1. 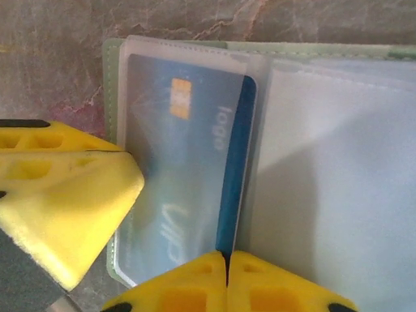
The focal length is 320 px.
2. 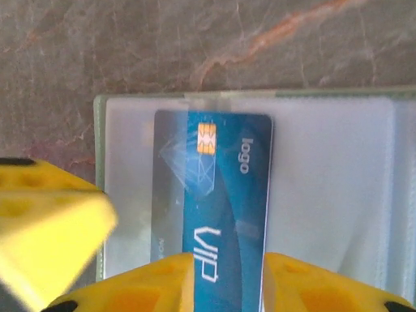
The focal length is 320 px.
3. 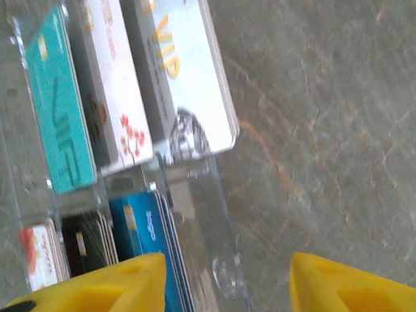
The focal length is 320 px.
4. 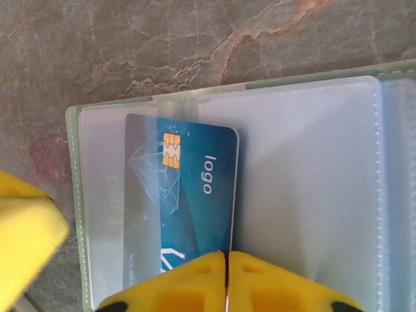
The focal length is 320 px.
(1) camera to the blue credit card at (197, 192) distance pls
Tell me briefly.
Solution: The camera is 10.0cm from the blue credit card at (197, 192).
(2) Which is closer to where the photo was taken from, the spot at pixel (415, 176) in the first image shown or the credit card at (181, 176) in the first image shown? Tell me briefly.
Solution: Pretty sure it's the spot at pixel (415, 176) in the first image shown.
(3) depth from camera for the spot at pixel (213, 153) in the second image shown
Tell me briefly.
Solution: Somewhere near 11.8cm.
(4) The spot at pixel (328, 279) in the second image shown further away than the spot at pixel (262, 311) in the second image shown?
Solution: No
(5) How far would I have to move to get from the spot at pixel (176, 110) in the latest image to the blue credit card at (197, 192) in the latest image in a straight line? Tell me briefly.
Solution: Around 3.0cm, point to point.
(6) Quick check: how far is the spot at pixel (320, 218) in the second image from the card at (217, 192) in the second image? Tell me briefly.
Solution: About 3.8cm, straight-line.
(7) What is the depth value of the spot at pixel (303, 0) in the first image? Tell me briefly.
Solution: The spot at pixel (303, 0) in the first image sits about 7.7cm away.
